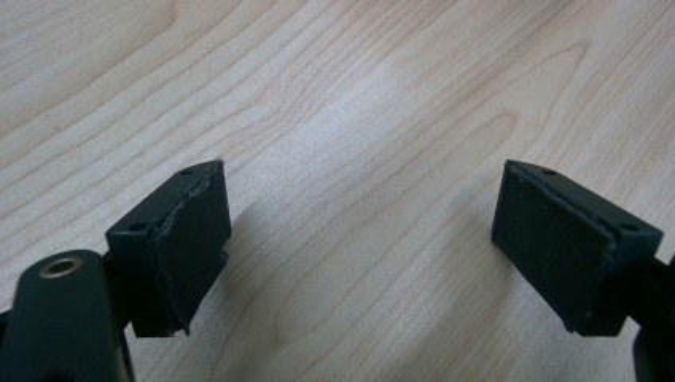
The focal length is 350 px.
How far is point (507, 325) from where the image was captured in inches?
3.58

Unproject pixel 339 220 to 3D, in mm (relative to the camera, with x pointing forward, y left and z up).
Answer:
(103, -1, -9)

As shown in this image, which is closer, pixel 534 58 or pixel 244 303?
pixel 244 303

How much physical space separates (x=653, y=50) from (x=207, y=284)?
177 millimetres

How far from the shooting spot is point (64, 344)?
0.04 metres

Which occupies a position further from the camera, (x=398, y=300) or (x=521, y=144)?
(x=521, y=144)

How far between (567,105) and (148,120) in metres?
0.15

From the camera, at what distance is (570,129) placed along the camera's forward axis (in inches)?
4.60

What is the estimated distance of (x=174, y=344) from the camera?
8.9 centimetres

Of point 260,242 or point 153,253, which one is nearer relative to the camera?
point 153,253

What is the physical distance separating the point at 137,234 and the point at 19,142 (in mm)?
93

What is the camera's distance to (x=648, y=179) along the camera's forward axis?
109 millimetres

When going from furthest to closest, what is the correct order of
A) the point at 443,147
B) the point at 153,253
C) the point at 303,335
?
the point at 443,147 → the point at 303,335 → the point at 153,253

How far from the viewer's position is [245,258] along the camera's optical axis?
0.322ft

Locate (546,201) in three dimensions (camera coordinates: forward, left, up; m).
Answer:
(0.071, -0.043, -0.002)

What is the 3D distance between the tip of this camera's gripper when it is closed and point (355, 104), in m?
0.03

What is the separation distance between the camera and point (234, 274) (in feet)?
0.32

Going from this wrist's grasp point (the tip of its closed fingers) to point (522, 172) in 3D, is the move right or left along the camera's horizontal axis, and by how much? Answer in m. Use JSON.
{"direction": "right", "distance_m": 0.032}

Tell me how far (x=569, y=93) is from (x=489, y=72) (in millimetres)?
29

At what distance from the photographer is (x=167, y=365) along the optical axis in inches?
3.42

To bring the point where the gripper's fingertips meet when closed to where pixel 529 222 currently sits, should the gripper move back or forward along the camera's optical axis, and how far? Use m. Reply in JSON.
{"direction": "back", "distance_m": 0.034}

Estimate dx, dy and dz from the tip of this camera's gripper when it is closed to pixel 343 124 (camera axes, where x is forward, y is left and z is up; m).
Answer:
(0.006, 0.008, 0.024)

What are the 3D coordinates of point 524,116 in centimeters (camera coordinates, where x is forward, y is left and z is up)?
(11.9, -6.5, 2.6)

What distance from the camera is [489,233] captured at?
0.333 ft

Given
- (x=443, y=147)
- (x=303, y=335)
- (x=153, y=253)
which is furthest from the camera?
(x=443, y=147)

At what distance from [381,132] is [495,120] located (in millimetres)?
40

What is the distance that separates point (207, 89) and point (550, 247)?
4.53 inches
